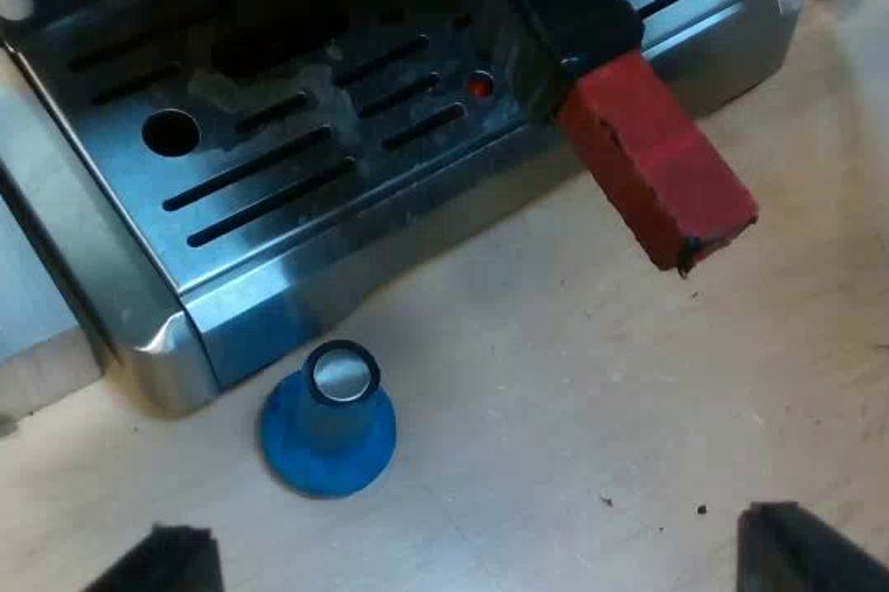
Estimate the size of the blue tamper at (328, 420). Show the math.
True size ≈ 5.0 cm
Opposite edges: (285, 377), (380, 473)
Apparent size = √((380 - 285)² + (473 - 377)²) = 135 px
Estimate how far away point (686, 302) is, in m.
0.431
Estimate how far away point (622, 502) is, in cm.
39.4
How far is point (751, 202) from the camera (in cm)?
21.6
